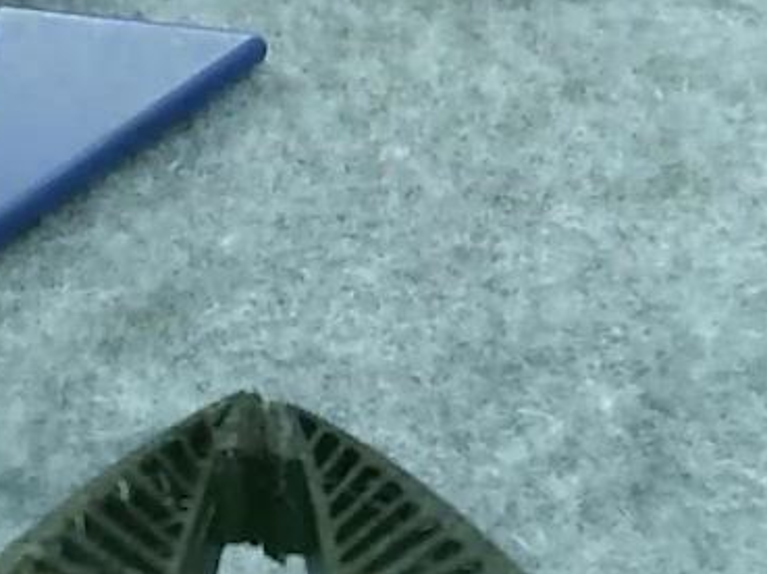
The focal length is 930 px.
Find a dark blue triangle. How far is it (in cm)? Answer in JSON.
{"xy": [80, 88], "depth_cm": 15.9}
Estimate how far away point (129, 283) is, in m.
0.158
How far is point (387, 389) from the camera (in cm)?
15.4
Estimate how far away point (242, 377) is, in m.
0.153
